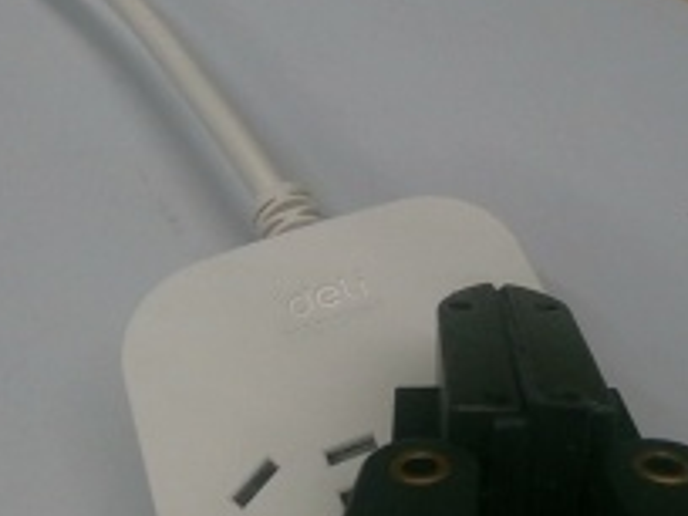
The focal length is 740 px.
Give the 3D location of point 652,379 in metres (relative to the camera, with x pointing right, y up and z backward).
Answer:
(0.063, -0.025, -0.143)

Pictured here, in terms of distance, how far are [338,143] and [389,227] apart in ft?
0.185

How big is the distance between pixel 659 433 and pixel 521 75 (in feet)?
0.322

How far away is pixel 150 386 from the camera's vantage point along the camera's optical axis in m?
0.113

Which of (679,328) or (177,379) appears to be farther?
(679,328)

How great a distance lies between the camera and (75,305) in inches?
6.19

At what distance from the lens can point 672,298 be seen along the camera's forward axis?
152 mm

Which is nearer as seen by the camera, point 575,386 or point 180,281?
point 575,386

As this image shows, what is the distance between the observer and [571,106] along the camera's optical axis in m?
0.183

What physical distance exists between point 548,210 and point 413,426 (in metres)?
0.096

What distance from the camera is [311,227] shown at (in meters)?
0.127

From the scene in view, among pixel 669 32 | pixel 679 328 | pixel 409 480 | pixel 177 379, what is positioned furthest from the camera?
pixel 669 32

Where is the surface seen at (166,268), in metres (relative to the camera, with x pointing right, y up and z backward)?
(-0.037, -0.002, -0.161)

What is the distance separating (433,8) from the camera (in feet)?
0.665

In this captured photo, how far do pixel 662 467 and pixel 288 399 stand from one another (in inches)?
2.32

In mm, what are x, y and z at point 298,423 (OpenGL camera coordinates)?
(-7, -25, -109)

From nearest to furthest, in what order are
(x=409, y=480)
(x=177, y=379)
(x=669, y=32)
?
(x=409, y=480) → (x=177, y=379) → (x=669, y=32)

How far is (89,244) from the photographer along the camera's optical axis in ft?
0.541

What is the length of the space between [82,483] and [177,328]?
42 mm

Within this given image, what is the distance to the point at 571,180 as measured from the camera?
0.558 ft

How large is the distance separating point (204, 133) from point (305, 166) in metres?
0.027

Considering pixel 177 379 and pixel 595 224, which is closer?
pixel 177 379

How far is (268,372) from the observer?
113 mm
